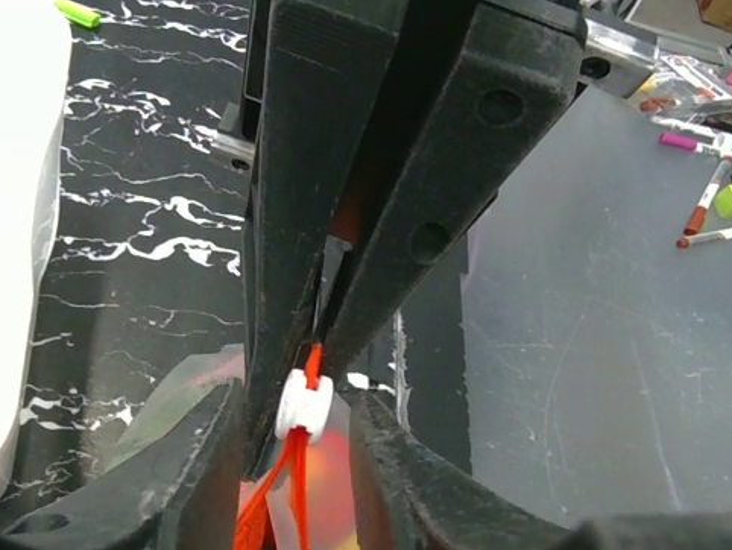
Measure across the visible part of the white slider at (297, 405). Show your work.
True size: about 1.2 cm
Opposite edges: (279, 401), (328, 412)
Apparent size = sqrt((328 - 279)^2 + (412 - 401)^2) = 50 px
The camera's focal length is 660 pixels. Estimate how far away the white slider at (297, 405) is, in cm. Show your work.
Distance = focal length * true size / apparent size = 660 * 1.2 / 50 = 15.8 cm
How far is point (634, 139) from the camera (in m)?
0.705
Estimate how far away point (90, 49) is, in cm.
59.1
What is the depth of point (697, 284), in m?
0.615
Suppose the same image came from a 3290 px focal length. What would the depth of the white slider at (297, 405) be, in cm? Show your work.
Distance = focal length * true size / apparent size = 3290 * 1.2 / 50 = 79.0 cm
